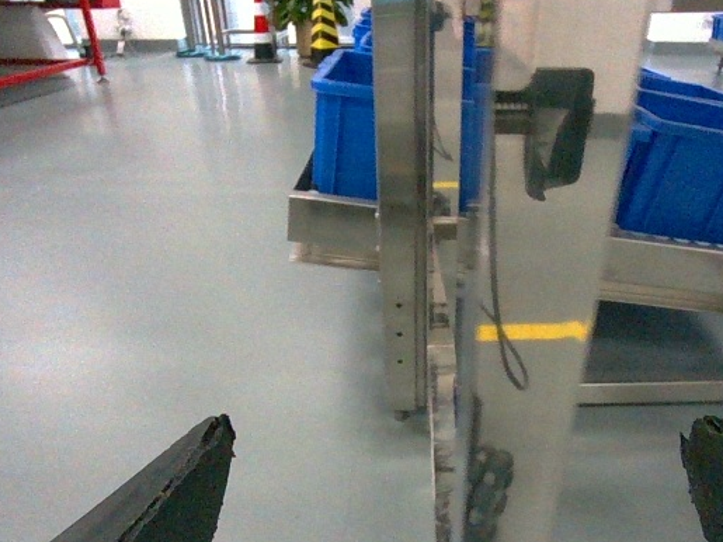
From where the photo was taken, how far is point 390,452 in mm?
844

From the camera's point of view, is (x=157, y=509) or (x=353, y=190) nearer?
(x=157, y=509)

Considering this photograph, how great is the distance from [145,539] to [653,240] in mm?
875

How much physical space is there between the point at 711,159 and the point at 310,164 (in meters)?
0.61

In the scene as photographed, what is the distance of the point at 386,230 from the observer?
0.75m

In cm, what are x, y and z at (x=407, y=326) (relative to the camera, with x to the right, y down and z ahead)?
(6.8, 8.1, 80.9)

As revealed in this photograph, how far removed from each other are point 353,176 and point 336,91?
0.12 metres

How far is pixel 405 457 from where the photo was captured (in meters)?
0.84

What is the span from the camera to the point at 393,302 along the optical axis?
79.6 cm

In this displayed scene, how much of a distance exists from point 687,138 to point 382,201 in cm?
44.9

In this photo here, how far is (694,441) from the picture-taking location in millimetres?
92

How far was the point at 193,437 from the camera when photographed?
9.3 centimetres

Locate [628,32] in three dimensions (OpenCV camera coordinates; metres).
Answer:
(0.066, -0.059, 0.137)

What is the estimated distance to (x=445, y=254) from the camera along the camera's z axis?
69.9cm

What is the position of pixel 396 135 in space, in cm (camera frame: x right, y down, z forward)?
(4.3, -16.4, 68.8)

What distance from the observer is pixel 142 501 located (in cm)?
7.8

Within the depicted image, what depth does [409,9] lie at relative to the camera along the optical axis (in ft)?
2.06

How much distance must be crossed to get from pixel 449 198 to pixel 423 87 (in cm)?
13.2

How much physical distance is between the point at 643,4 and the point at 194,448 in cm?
14.1
